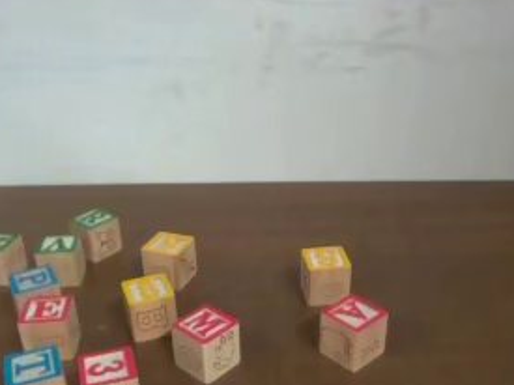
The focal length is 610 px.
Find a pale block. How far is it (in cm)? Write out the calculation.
Pixel: (352, 339)
Opposite edges: (322, 316), (384, 347)
Size in pixels = sqrt((384 - 322)^2 + (347 - 316)^2) = 69 px
Actual size: about 4.4 cm
Distance from the camera = focal length * actual size / size in pixels = 610 * 4.4 / 69 = 38.9 cm
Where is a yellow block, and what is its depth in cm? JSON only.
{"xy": [148, 290], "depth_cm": 39.9}
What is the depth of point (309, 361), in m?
0.379
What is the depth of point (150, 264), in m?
0.444
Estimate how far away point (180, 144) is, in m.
0.612
